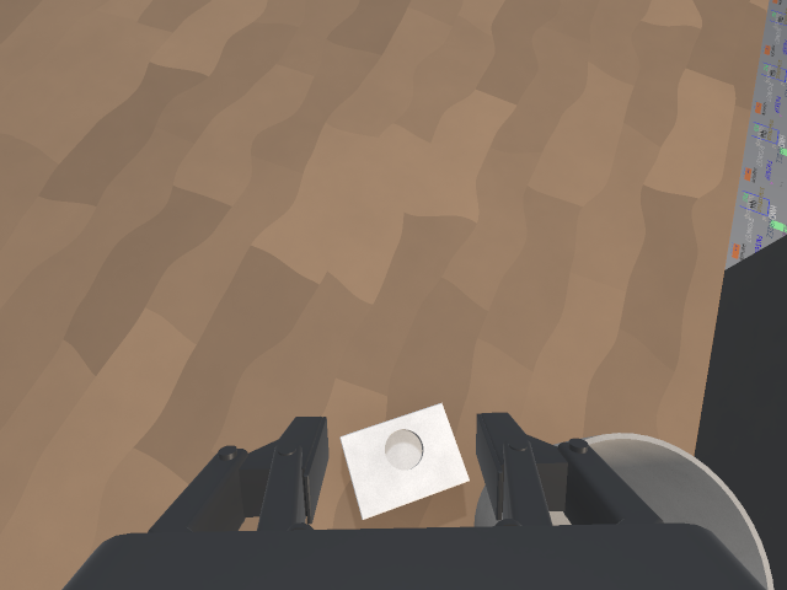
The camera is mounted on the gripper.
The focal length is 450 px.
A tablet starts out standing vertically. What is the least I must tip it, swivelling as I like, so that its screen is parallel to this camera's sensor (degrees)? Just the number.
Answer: 68
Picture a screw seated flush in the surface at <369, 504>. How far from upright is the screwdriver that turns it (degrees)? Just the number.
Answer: 0
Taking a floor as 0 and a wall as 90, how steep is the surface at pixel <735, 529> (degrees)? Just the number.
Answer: 90
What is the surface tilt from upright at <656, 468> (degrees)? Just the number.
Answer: 1
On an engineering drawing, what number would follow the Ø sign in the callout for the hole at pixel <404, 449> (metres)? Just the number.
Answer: 0.02
